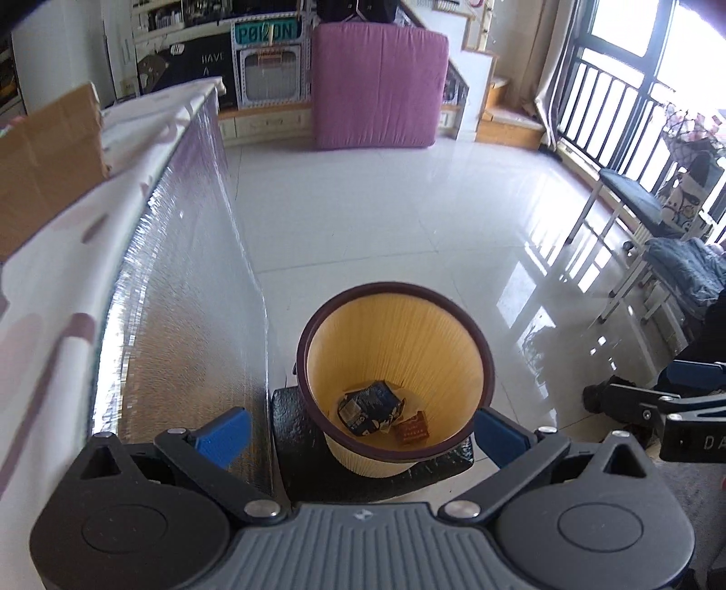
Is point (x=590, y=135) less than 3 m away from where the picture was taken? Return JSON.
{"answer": true}
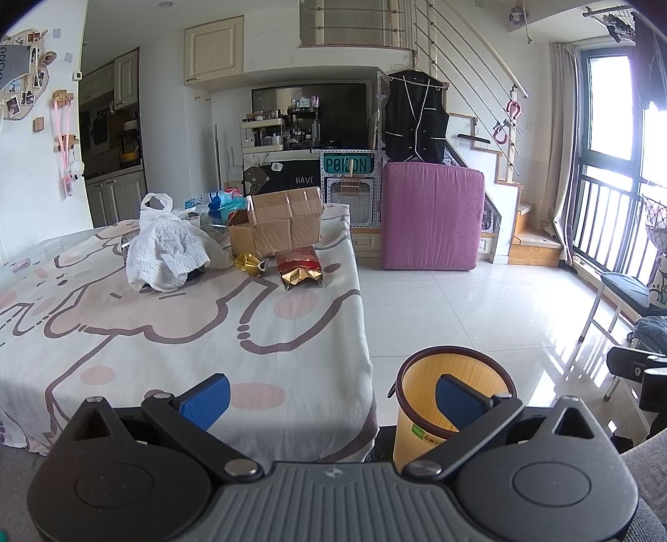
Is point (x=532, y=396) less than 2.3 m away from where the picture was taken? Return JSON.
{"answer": true}
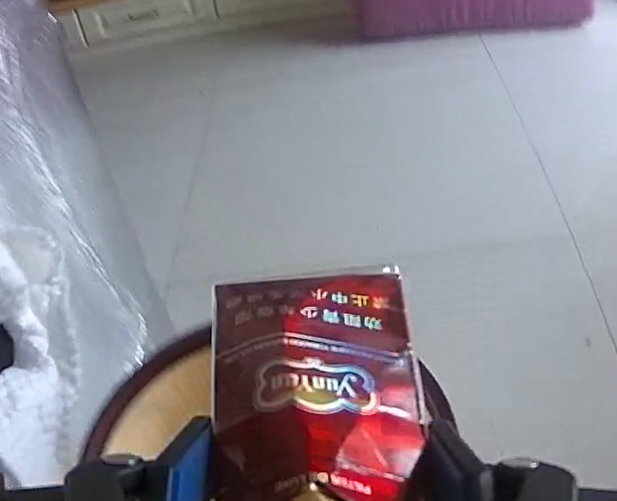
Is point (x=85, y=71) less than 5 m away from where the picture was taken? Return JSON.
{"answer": true}
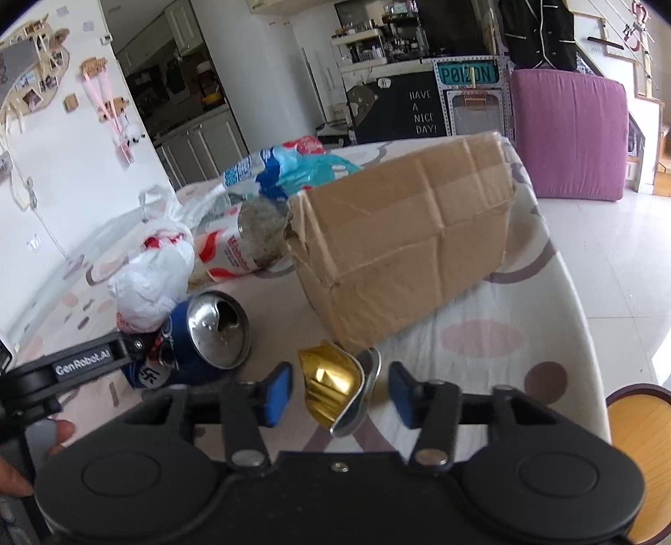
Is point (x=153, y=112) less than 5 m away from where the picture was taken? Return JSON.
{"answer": true}
